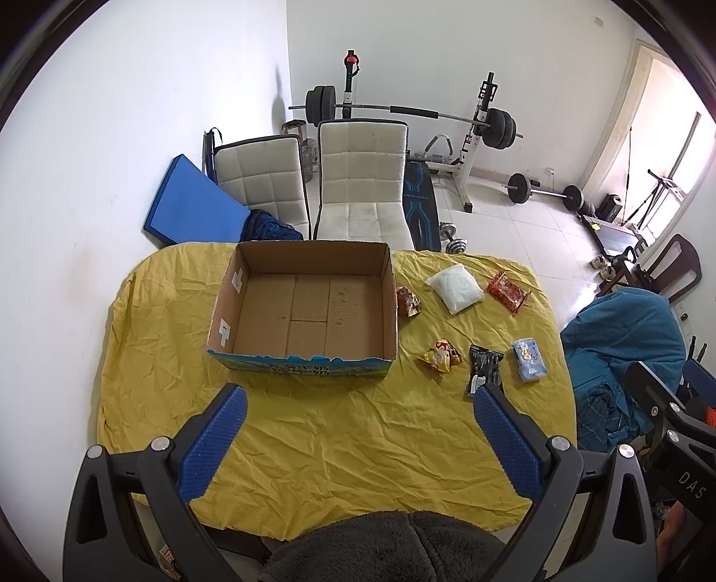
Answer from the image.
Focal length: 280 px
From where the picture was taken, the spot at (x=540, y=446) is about 69 millimetres away.
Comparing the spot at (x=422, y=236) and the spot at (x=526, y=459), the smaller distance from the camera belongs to the spot at (x=526, y=459).
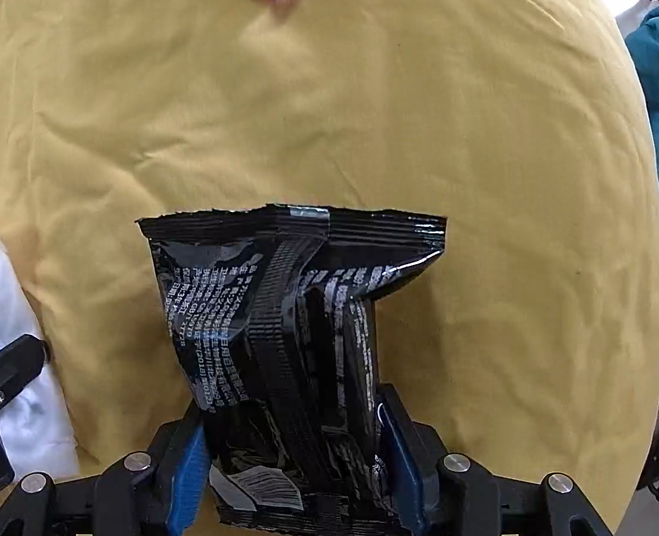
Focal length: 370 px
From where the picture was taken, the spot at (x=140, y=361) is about 119 millimetres away.
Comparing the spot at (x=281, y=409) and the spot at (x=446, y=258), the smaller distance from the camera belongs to the spot at (x=281, y=409).
